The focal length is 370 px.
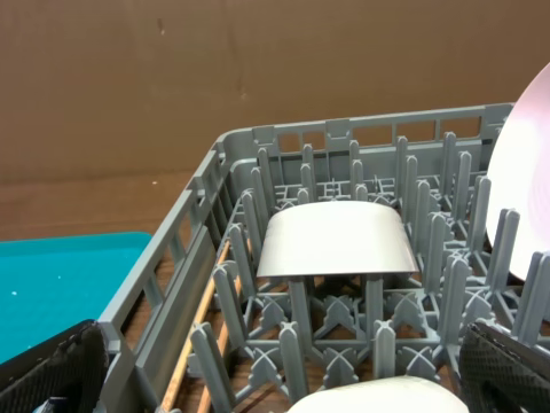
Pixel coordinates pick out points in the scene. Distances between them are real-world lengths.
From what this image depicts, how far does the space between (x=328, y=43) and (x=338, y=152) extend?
0.556 ft

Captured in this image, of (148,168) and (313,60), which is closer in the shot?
(313,60)

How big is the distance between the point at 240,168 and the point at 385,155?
18.7 centimetres

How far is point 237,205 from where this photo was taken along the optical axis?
466 millimetres

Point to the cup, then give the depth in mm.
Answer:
(377, 395), 161 mm

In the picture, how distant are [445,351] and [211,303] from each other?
7.85 inches

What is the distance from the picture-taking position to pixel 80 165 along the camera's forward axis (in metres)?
0.684

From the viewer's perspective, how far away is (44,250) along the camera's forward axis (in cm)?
48.1

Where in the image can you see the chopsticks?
(182,357)

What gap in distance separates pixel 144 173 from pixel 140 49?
8.35 inches

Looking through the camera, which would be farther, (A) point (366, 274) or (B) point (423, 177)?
(B) point (423, 177)

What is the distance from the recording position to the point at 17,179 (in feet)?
2.354

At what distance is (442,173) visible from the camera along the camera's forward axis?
0.435 metres

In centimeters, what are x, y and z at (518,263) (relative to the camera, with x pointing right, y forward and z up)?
(19.6, 29.4, -4.6)

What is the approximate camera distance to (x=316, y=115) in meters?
0.581

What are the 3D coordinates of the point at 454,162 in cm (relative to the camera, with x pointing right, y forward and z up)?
(20.7, 42.4, 5.1)

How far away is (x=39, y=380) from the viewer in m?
0.071

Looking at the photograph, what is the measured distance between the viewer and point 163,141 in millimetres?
637

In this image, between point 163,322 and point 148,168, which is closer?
point 163,322

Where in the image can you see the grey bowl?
[336,240]
